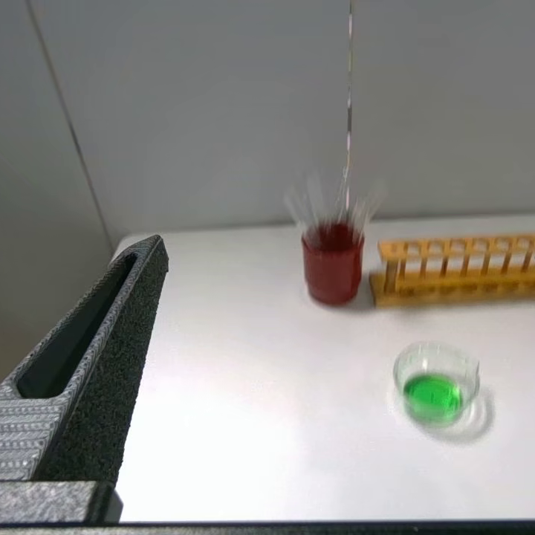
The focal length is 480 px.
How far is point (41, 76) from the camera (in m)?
0.65
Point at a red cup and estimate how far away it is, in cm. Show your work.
Location: (334, 240)
Edges: (332, 223), (332, 304)
Size in pixels = 304 − 223 = 81 px
Physical size ≈ 10.7 cm
Depth = focal length × physical size / size in pixels = 480 × 10.7 / 81 = 63.4 cm
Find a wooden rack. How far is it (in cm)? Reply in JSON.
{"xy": [475, 268], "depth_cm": 66.4}
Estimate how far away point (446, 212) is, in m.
0.82
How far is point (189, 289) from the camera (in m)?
0.67
